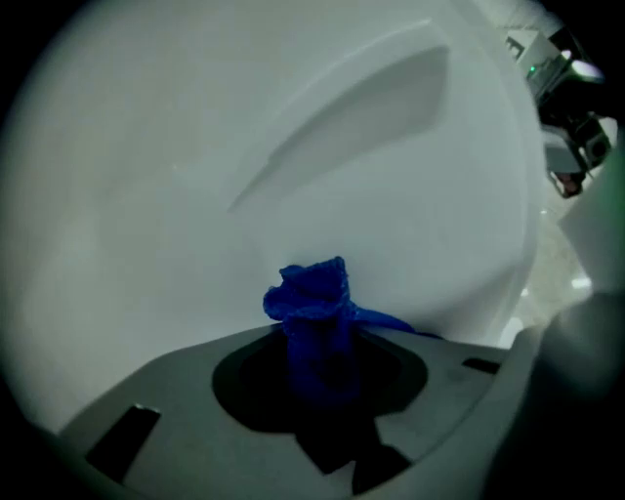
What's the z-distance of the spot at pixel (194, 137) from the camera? Maybe 18.7 cm.
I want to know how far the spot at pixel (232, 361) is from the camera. 4.6 cm or so.
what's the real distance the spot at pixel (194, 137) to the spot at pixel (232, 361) Around 34.4 cm.
